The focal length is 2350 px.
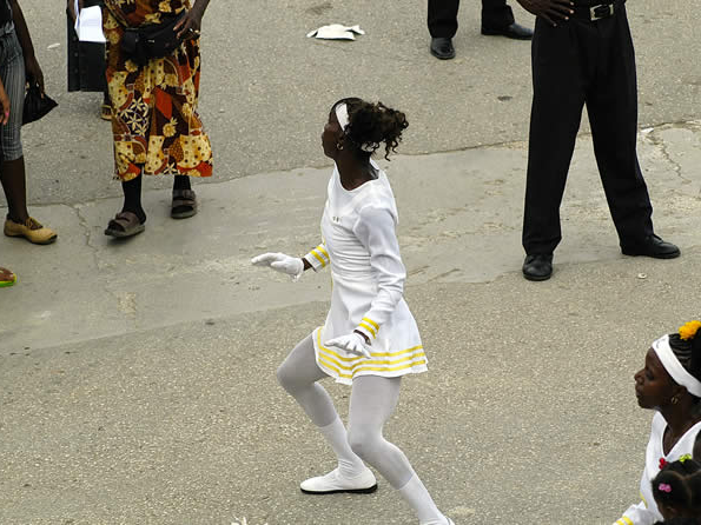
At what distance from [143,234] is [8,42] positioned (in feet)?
5.04

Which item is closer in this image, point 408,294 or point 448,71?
point 408,294

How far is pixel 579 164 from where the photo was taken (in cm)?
1477

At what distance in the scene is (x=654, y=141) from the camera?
15217 millimetres

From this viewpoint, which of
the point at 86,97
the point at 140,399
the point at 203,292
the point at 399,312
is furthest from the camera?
the point at 86,97

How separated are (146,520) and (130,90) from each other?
4561 millimetres

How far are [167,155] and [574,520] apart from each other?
5.23 m

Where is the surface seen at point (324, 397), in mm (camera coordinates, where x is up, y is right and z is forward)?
(-504, -97, 8797)

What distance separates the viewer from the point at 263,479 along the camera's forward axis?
9321 millimetres

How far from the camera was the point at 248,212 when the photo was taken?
13.9m

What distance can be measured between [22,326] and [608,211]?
3.82 m

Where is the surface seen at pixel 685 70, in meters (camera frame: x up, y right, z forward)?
(1.39, 2.42, 17.01)

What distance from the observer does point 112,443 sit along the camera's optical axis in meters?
9.82

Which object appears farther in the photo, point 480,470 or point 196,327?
point 196,327

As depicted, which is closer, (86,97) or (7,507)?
(7,507)

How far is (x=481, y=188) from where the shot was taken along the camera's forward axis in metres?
14.3

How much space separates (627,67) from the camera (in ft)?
39.5

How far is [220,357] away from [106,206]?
10.5ft

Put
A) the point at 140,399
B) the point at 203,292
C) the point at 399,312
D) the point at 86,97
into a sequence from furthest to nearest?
the point at 86,97
the point at 203,292
the point at 140,399
the point at 399,312

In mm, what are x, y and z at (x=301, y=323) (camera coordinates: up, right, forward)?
(-301, -246, 11680)

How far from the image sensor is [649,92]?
54.0 ft

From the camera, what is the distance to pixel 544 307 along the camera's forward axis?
1181 cm

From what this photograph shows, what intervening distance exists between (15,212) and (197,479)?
4.26 meters
